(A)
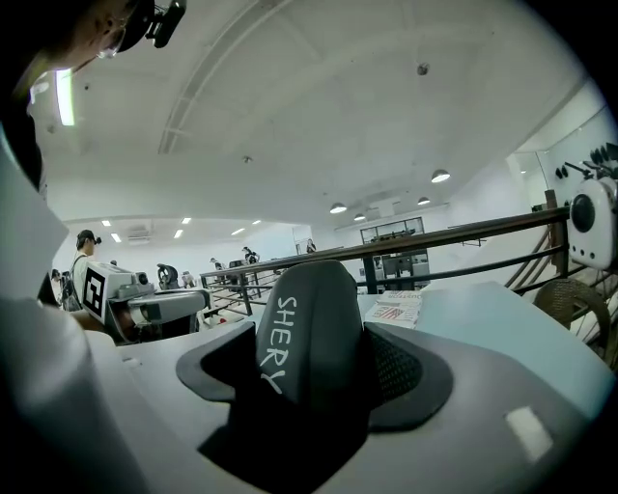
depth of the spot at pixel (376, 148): 334 centimeters
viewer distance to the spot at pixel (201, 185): 288 centimeters
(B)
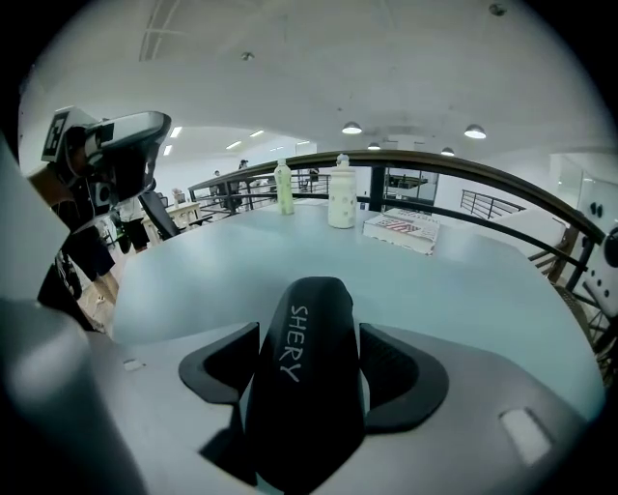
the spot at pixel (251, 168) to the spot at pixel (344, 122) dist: 499 centimeters
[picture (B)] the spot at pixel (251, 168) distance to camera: 105 centimeters
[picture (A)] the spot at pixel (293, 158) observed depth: 332 centimeters
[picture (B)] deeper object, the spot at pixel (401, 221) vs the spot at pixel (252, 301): the spot at pixel (401, 221)
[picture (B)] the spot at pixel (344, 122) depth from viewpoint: 396 centimeters
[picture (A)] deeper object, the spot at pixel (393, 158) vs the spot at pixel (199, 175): the spot at pixel (393, 158)
